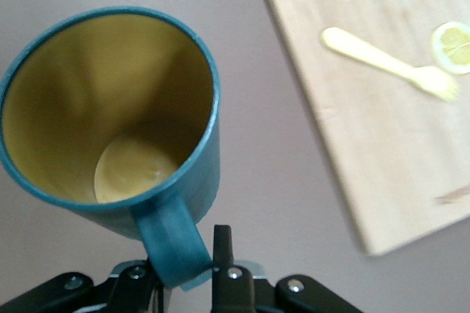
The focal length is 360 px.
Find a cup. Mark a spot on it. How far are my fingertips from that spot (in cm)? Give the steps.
Where the fingertips would meet: at (194, 260), depth ≈ 16.4 cm
Cup: at (106, 111), depth ≈ 19.0 cm
Forward = object depth - fingertip depth = 19.0 - 16.4 = 2.6 cm
Right of the fingertips ≈ -4.8 cm
Down from the fingertips ≈ -6.9 cm
Total distance = √(forward² + right² + down²) = √(2.6² + (-4.8)² + (-6.9)²) = 8.8 cm
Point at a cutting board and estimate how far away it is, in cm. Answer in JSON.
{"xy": [421, 161], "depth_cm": 36.3}
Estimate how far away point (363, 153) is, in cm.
35.6
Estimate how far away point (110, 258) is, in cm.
31.4
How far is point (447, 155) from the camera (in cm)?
36.9
